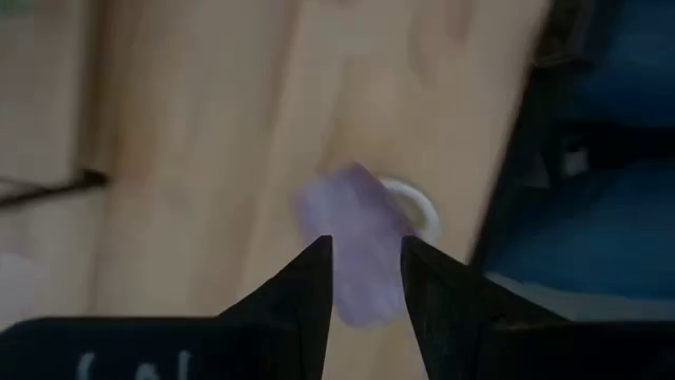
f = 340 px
Next: point (485, 46) or point (625, 170), which is closer to the camera?
point (485, 46)
Are the camera and point (250, 271) separated by more than 57 cm? Yes or no?
no
Report the depth value at point (283, 128). Use centimetres.
29.4 cm
How far off is point (277, 249) from whoever took this picture? Use centimetres.
31.2 cm
